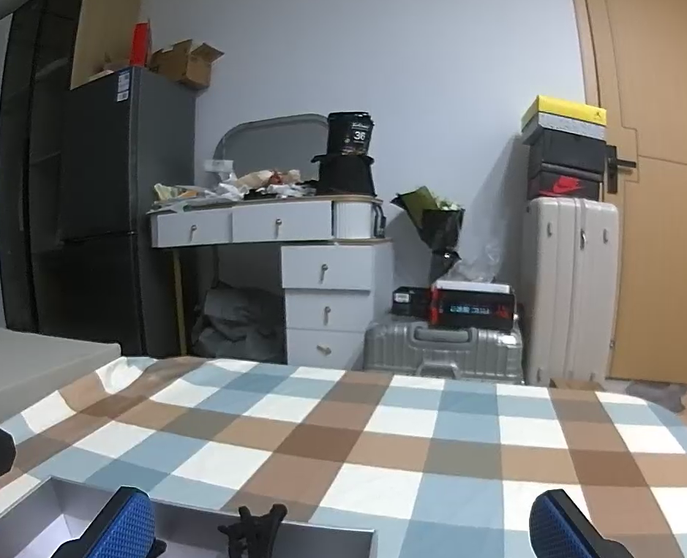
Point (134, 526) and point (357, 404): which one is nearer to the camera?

point (134, 526)

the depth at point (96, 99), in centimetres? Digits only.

179

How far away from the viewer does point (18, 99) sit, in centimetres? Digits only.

205

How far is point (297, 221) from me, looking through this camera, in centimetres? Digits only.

158

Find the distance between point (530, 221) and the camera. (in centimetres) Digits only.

148

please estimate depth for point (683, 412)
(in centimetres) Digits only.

135

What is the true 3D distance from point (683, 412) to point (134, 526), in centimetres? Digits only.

192

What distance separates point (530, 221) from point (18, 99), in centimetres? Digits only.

280

